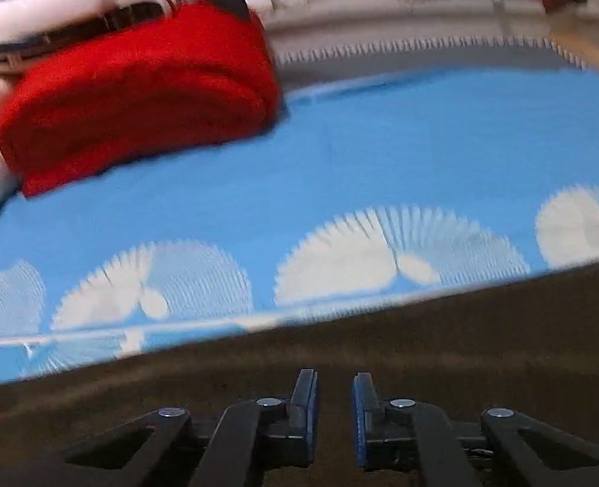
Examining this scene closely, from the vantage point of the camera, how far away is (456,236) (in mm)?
499

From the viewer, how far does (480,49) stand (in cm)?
107.9

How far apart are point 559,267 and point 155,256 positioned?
0.50 meters

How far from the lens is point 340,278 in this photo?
48.4 centimetres

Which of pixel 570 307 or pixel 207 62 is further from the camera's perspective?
pixel 207 62

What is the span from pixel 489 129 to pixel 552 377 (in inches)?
19.59

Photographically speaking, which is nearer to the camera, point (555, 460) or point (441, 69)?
point (555, 460)

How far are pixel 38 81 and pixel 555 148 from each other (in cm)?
93.0

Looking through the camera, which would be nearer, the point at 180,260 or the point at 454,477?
the point at 454,477

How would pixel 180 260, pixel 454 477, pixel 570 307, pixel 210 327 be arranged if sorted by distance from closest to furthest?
pixel 454 477, pixel 570 307, pixel 210 327, pixel 180 260

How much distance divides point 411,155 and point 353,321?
344 millimetres

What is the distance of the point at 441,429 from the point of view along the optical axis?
0.268ft

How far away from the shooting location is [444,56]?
1.04 m

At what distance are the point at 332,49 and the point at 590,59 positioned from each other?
0.72m

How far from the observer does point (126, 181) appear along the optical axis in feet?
2.58

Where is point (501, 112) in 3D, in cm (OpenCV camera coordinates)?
(37.1, -25.1, 74.6)

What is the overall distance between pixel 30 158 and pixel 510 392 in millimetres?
920

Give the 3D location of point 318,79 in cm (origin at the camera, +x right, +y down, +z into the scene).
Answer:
(3.9, -39.2, 101.2)

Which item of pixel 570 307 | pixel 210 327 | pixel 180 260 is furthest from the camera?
pixel 180 260

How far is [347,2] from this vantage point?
1.15 metres

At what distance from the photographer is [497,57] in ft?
3.30

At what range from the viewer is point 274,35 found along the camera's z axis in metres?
1.18

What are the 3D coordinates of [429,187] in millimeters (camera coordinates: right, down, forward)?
(177, -78, 590)
